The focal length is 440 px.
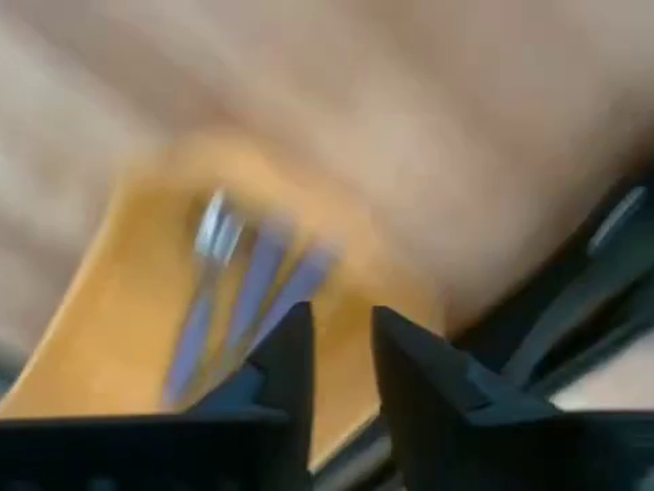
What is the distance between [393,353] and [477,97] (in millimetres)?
166

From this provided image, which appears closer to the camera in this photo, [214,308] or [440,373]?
[440,373]

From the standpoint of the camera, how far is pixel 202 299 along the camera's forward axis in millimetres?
262

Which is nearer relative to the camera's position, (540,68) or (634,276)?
(540,68)

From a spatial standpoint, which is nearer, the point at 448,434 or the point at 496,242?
the point at 448,434

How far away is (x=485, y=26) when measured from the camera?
19.8 centimetres

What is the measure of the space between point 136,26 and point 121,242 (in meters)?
0.113

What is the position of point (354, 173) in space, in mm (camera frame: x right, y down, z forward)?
(14, -37, 230)

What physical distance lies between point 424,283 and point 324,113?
11.5cm

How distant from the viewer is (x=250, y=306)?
0.867 ft

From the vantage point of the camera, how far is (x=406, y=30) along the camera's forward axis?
0.198 meters

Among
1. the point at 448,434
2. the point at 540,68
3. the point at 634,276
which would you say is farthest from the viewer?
the point at 634,276

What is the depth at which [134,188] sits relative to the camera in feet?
0.756

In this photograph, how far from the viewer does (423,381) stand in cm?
7.4

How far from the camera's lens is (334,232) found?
24.5 centimetres

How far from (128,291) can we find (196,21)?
0.152m

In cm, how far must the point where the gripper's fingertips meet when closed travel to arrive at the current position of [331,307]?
15.7

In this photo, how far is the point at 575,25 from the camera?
0.651ft

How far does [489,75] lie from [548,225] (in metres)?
0.092

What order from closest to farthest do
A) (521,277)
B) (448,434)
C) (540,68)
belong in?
(448,434), (540,68), (521,277)

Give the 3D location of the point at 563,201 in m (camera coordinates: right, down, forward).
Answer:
(0.127, -0.024, 0.240)

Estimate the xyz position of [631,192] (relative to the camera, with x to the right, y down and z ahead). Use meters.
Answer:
(0.157, -0.027, 0.232)

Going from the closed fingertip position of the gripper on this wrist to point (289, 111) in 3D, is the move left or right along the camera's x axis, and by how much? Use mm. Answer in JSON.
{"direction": "left", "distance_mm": 25}

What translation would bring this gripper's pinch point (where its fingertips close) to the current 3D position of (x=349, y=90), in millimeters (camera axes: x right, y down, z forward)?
(4, -92, 100)

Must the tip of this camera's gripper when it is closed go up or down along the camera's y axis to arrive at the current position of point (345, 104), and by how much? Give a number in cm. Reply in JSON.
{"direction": "up", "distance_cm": 8.6}

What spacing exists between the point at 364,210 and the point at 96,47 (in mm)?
151

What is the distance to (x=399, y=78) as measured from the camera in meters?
0.208
